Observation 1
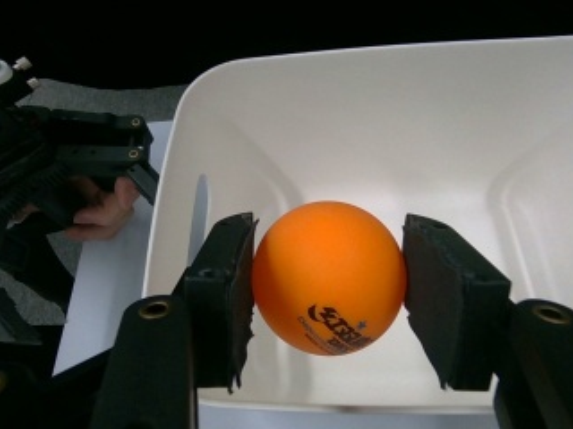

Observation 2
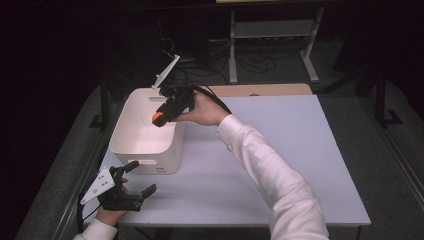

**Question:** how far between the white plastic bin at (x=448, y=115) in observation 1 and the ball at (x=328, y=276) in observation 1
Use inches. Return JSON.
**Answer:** {"value_in": 8.6}

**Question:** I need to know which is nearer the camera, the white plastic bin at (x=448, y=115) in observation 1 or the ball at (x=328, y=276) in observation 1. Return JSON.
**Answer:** {"value": "ball"}

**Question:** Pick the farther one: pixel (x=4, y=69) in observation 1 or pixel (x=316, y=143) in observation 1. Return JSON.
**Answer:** {"value": "pixel (x=316, y=143) in observation 1"}

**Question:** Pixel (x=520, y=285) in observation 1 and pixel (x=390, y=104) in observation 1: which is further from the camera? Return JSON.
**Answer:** {"value": "pixel (x=520, y=285) in observation 1"}

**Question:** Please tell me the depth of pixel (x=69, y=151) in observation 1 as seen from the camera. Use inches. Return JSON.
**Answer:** {"value_in": 8.7}

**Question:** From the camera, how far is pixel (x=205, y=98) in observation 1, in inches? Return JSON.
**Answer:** {"value_in": 8.7}

